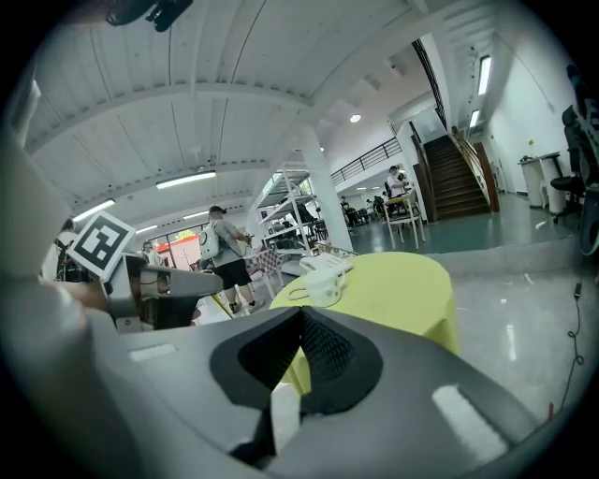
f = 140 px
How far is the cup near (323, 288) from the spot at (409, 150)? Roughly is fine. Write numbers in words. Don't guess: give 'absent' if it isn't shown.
three hundred seventy centimetres
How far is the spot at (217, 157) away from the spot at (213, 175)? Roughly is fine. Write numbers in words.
thirty-nine centimetres
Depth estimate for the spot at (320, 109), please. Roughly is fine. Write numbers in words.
one hundred sixty-eight centimetres
